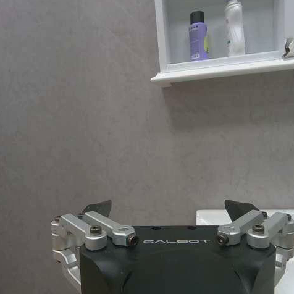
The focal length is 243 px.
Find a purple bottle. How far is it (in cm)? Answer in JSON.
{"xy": [198, 36], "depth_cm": 58.1}
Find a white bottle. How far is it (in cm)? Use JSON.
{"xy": [234, 26], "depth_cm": 55.2}
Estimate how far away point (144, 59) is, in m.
0.687
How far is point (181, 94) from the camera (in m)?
0.679
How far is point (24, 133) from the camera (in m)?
0.802
